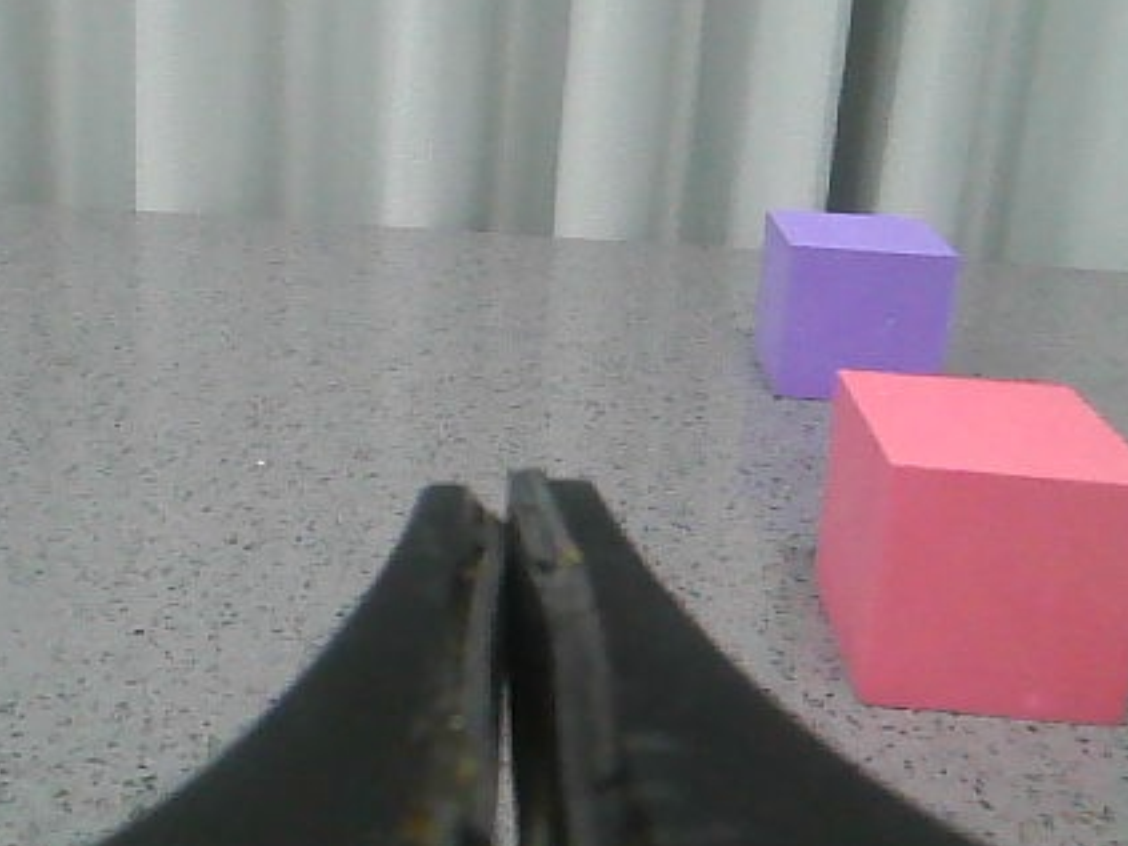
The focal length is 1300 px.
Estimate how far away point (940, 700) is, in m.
0.30
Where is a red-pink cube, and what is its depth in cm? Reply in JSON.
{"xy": [993, 519], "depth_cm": 28.8}
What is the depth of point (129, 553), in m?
0.35
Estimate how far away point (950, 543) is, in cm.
29.1
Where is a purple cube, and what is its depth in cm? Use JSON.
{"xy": [857, 289], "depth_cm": 47.8}
